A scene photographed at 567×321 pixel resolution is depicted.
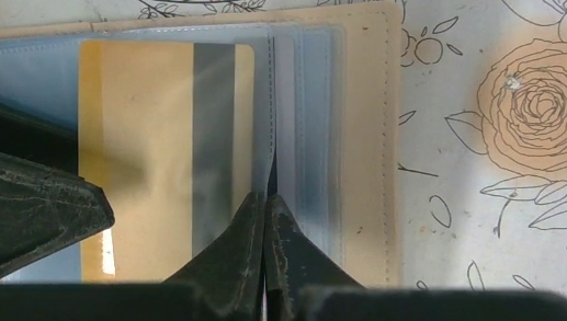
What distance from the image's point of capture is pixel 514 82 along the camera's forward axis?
0.469 feet

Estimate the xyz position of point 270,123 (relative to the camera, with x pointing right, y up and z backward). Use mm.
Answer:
(-4, 12, -149)

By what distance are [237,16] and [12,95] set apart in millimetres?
83

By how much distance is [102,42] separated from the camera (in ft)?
0.478

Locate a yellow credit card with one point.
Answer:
(138, 153)

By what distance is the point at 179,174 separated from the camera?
15.2cm

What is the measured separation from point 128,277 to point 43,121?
59mm

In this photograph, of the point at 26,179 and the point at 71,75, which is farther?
the point at 71,75

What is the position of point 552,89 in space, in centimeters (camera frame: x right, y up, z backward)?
(7.9, 2.1, -14.1)

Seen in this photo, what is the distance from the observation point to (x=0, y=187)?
11.4cm

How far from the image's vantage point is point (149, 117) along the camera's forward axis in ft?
0.487

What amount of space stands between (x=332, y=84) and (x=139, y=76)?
60 mm

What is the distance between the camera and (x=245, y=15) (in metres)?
0.155

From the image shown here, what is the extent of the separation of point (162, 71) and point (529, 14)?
111 mm

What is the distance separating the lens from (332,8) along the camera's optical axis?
15.0cm

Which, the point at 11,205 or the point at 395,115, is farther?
the point at 395,115

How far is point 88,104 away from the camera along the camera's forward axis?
5.85 inches
